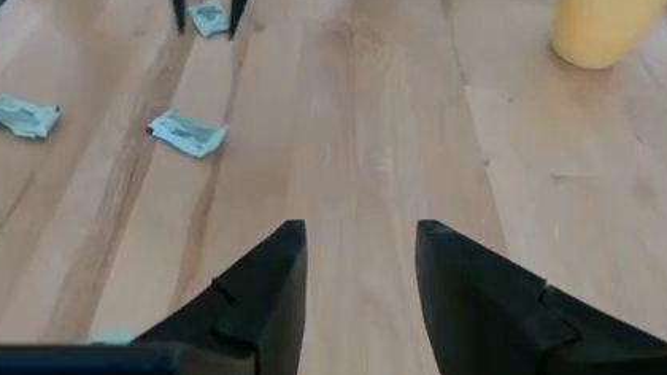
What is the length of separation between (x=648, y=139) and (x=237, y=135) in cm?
32.4

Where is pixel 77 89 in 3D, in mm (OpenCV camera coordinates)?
(-198, -75, 381)

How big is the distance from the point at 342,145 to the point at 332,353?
15.4 cm

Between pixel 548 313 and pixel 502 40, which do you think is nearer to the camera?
pixel 548 313

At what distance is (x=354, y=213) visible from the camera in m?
0.336

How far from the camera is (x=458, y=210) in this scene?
13.62 inches

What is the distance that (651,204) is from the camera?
0.369m

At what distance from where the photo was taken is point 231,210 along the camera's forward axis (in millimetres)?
325

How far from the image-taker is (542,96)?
1.444ft

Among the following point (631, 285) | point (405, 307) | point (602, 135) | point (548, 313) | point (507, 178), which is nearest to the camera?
point (548, 313)

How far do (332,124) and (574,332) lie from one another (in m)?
0.332

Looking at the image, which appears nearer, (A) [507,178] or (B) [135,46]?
(A) [507,178]

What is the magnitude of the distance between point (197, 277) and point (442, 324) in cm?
22.7

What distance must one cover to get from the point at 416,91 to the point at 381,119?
0.050 metres

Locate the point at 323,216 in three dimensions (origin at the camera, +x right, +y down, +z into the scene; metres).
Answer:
(-0.007, 0.018, 0.331)

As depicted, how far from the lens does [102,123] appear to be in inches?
14.26

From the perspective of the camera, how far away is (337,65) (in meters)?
0.437

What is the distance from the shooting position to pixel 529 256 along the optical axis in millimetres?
328

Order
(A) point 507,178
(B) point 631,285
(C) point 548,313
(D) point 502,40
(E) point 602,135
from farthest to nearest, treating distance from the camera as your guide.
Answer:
(D) point 502,40
(E) point 602,135
(A) point 507,178
(B) point 631,285
(C) point 548,313

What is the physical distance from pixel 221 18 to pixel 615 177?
1.160ft

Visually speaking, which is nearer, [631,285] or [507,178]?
[631,285]

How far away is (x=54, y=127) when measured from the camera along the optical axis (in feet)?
1.160

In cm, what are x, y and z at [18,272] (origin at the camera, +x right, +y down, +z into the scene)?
(-18.0, 4.8, 28.6)
